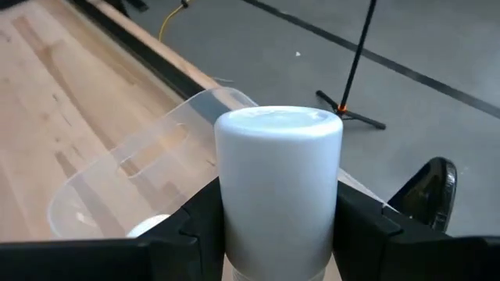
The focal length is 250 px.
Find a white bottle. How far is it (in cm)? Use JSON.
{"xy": [278, 141], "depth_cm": 6.7}
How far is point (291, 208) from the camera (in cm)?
7.2
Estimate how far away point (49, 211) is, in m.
0.22
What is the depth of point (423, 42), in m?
1.57
